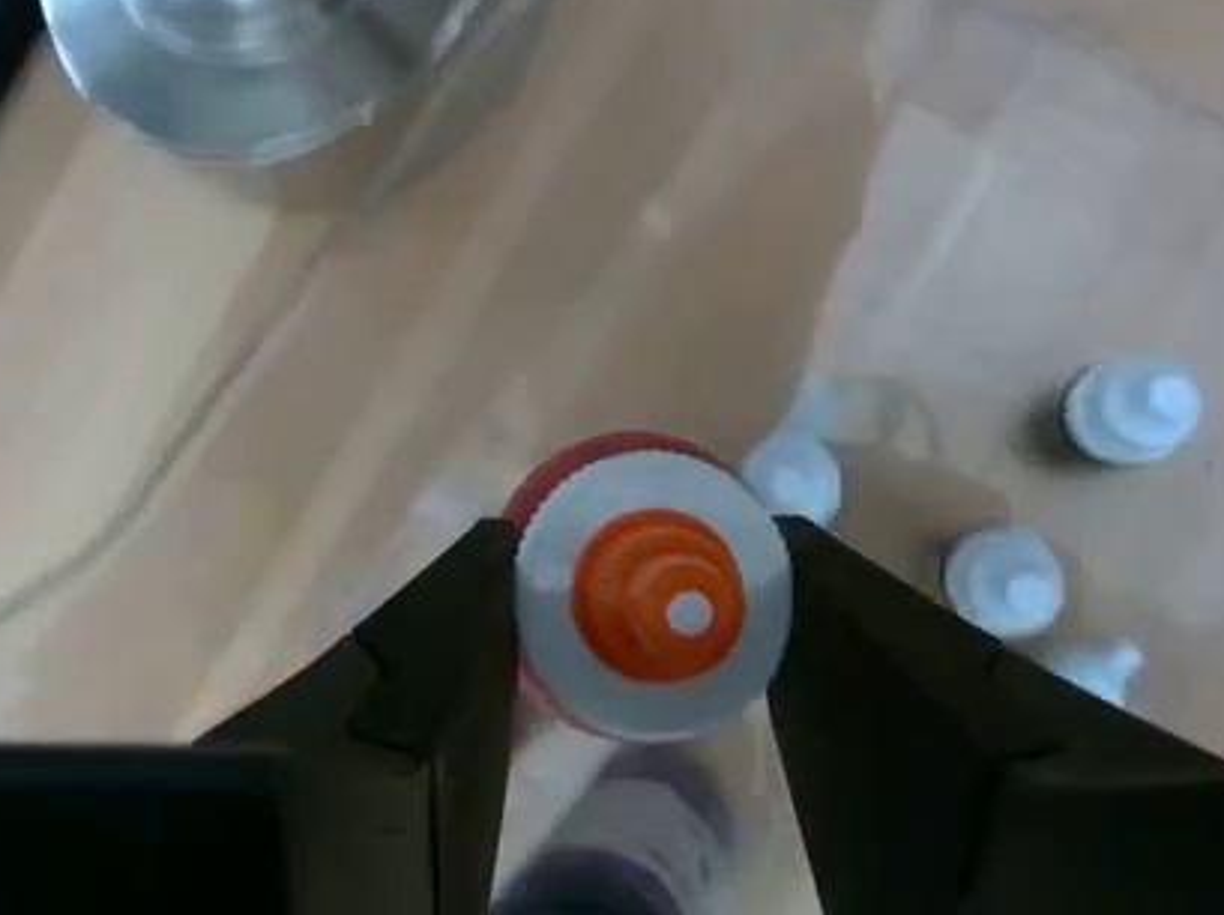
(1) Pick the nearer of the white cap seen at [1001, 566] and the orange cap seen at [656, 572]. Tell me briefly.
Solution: The orange cap, it seems.
